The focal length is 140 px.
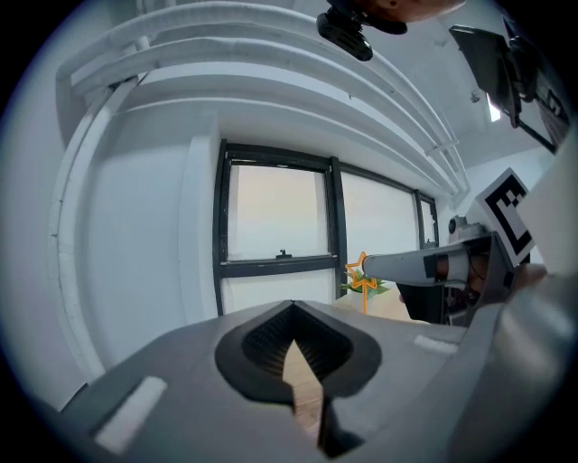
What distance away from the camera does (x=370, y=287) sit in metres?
0.42

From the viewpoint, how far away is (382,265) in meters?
0.13

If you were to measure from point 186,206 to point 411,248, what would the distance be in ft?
7.48

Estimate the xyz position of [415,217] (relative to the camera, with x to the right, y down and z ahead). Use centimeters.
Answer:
(181.6, -20.8, 154.9)

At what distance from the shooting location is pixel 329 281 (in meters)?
1.02

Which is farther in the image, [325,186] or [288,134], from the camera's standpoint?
[325,186]

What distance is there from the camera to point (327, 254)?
3.331ft

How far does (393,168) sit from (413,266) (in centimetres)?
153.3

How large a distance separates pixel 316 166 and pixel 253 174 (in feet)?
1.60

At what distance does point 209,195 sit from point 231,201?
0.19 metres

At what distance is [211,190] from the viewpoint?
689 millimetres

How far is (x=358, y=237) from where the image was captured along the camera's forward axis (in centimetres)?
111.9

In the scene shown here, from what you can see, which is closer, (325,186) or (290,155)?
(290,155)

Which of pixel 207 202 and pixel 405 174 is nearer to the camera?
pixel 207 202

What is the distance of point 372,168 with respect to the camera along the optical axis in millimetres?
1171

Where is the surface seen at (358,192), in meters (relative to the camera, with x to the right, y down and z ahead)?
(0.646, -0.372, 1.170)

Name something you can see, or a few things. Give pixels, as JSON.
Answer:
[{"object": "star", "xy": [362, 275]}]

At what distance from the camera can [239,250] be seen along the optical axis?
844mm
